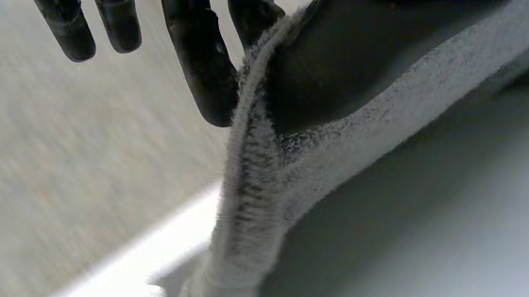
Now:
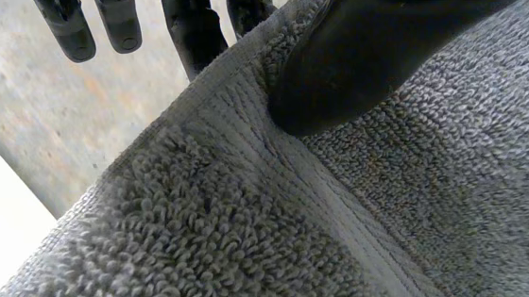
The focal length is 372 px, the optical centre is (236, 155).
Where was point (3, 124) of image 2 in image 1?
out of view
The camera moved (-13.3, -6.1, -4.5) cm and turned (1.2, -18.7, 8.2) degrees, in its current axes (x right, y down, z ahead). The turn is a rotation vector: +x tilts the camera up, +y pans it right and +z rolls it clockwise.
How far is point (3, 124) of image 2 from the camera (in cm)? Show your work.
Match in image 1: out of view, so can't triangulate
Estimated depth ≈ 71.0 cm
